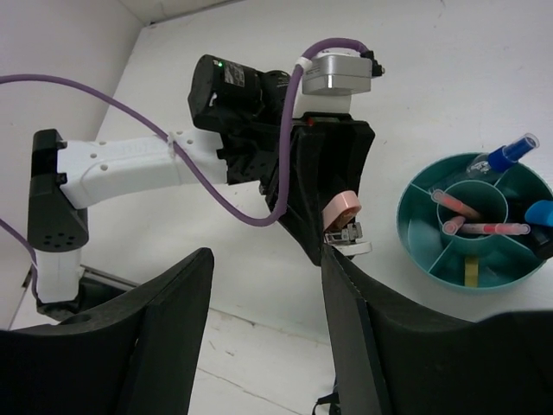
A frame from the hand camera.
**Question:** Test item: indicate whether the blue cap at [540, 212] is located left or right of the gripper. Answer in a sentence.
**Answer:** The blue cap at [540, 212] lies to the gripper's right.

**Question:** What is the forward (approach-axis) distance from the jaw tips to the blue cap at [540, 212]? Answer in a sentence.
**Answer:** Along where the gripper points, the separation between its tips and the blue cap at [540, 212] is 117 millimeters.

